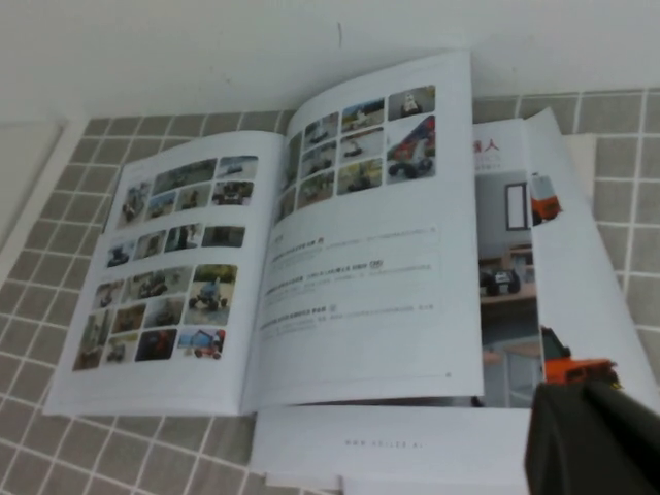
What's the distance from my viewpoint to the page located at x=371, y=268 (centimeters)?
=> 45.9 cm.
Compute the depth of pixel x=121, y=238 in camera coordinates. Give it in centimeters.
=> 61.9 cm.
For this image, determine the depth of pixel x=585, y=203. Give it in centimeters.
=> 46.8 cm.
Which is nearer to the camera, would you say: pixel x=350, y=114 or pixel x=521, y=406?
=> Pixel x=521, y=406.
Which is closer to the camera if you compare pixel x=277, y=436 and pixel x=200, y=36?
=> Pixel x=277, y=436.
